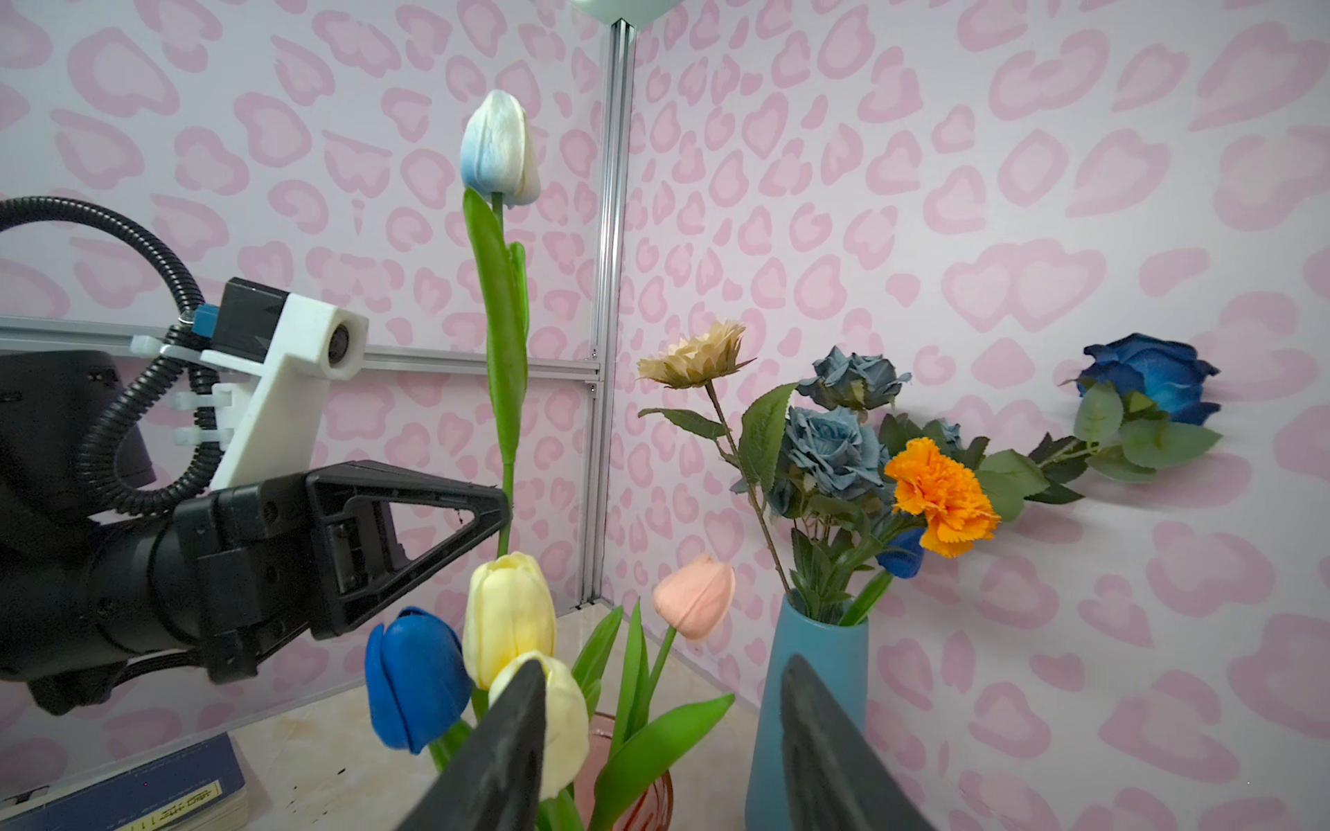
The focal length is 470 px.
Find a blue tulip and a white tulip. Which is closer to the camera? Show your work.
Blue tulip: at (413, 677), depth ≈ 16.3 cm
White tulip: at (499, 147), depth ≈ 19.6 cm
Compare the depths: 16.3 < 19.6
Closer: blue tulip
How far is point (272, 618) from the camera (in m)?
0.18
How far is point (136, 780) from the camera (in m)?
0.42
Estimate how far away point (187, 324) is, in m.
0.20
